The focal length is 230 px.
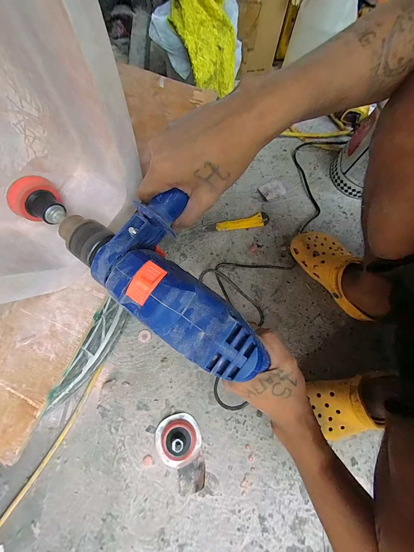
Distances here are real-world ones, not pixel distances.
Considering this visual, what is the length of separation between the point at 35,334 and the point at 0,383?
0.192ft

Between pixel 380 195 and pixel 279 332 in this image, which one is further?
pixel 279 332

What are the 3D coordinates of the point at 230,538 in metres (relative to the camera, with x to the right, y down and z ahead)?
(0.045, 0.497, 0.431)

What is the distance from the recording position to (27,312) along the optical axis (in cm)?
27.2

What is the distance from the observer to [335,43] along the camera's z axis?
0.184 meters

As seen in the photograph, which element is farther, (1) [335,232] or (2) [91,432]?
(1) [335,232]

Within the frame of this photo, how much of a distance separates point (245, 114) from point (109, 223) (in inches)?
7.07

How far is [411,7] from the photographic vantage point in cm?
18.1

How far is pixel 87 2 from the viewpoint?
13.0 cm

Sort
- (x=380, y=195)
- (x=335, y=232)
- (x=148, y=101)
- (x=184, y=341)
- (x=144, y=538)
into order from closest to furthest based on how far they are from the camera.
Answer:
1. (x=184, y=341)
2. (x=380, y=195)
3. (x=148, y=101)
4. (x=144, y=538)
5. (x=335, y=232)

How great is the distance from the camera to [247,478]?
1.505ft

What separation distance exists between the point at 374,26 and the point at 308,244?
40.7 cm

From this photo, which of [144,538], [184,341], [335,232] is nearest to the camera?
[184,341]

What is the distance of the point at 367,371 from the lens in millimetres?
508

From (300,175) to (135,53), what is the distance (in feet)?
2.118

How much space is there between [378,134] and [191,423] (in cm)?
55.8

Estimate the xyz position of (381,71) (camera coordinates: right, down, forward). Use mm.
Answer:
(148, -174, 193)

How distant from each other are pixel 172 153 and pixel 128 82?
29.8 cm

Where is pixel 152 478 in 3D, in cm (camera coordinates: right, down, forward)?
(-10.9, 40.3, 45.3)

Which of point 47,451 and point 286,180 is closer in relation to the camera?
point 47,451

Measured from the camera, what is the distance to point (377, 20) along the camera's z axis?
0.601ft

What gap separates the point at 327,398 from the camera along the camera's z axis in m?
0.458

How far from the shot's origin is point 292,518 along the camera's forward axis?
446 millimetres
